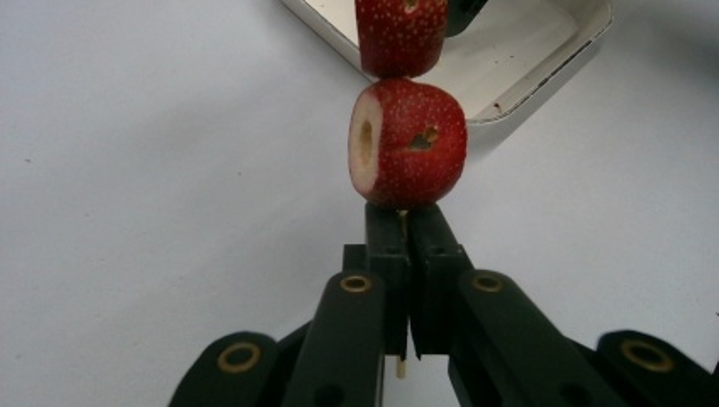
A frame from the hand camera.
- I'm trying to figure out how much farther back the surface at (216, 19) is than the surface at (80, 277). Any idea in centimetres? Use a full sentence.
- Relative to the camera, the surface at (216, 19) is deeper than the surface at (80, 277) by 5.7 centimeters.
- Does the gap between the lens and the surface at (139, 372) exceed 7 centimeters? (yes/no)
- yes
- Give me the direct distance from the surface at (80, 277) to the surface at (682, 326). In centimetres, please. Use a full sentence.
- The vector from the surface at (80, 277) to the surface at (682, 326) has a length of 22.1 centimeters.
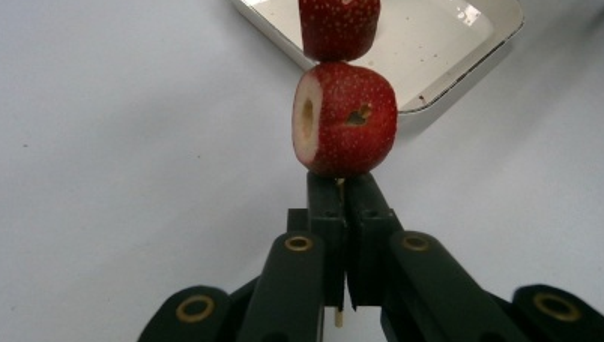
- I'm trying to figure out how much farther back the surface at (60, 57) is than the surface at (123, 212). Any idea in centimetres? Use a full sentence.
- Relative to the camera, the surface at (60, 57) is deeper than the surface at (123, 212) by 3.1 centimeters.
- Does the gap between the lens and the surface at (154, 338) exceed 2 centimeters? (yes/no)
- yes
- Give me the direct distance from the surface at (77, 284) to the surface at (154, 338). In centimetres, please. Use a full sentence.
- The vector from the surface at (77, 284) to the surface at (154, 338) has a length of 9.6 centimeters.
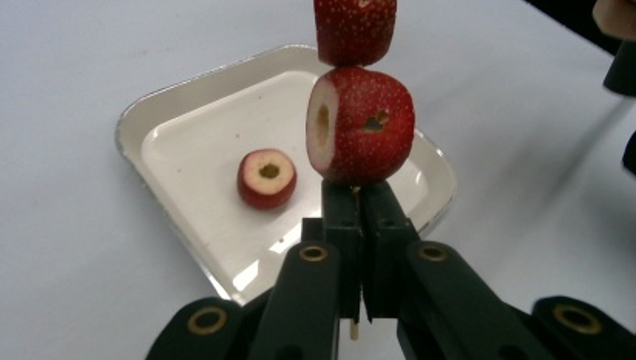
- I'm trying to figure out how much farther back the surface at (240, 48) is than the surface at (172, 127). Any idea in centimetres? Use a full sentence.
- Relative to the camera, the surface at (240, 48) is deeper than the surface at (172, 127) by 5.3 centimeters.
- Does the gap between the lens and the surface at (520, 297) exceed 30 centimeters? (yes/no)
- no
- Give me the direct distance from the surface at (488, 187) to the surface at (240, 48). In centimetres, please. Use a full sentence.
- The vector from the surface at (488, 187) to the surface at (240, 48) has a length of 20.3 centimeters.
